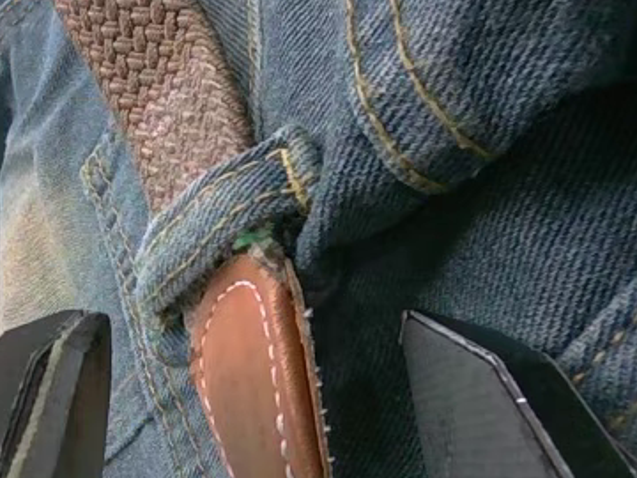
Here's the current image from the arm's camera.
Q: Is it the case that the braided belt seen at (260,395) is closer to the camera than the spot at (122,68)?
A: Yes.
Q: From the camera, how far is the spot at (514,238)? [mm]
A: 99 mm.
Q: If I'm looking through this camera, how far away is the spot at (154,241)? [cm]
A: 11.1 cm.
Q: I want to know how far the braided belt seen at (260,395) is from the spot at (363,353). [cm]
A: 2.5 cm.
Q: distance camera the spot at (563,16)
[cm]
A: 7.8 cm.
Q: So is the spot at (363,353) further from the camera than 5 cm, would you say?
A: Yes.
